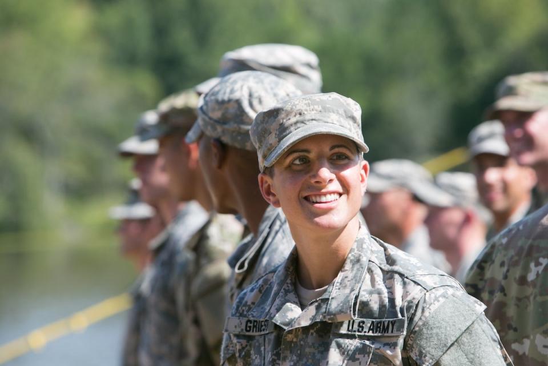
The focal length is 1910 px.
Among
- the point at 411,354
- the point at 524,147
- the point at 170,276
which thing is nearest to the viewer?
the point at 411,354

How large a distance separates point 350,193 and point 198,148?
2.50 metres

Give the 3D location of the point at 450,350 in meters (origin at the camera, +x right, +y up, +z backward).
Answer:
(0.47, -0.44, -5.05)

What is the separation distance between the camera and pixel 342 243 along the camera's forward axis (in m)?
5.72

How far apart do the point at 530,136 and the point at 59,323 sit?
2510cm

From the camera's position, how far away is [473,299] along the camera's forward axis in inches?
206

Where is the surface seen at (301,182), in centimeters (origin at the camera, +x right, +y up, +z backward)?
(8, 0, -568)

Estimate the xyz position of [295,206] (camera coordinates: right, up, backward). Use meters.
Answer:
(0.06, -0.07, -5.71)

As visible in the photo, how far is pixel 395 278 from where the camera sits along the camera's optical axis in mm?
5406

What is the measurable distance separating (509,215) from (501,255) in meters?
6.06

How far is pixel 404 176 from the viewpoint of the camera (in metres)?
15.2

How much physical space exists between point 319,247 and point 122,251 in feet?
42.4

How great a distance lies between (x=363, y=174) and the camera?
582 centimetres

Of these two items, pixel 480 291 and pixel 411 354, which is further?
pixel 480 291

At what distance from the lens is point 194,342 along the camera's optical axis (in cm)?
1037

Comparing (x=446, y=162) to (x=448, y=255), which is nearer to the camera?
(x=448, y=255)

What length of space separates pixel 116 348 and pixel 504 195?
2173cm

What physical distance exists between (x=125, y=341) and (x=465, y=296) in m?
8.55

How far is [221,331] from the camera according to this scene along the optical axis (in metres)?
9.62

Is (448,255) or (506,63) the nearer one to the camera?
(448,255)

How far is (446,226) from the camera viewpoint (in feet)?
49.7

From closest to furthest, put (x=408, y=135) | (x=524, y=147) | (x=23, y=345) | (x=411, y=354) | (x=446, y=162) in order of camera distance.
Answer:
(x=411, y=354)
(x=524, y=147)
(x=23, y=345)
(x=446, y=162)
(x=408, y=135)

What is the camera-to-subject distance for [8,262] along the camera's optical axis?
60031 mm
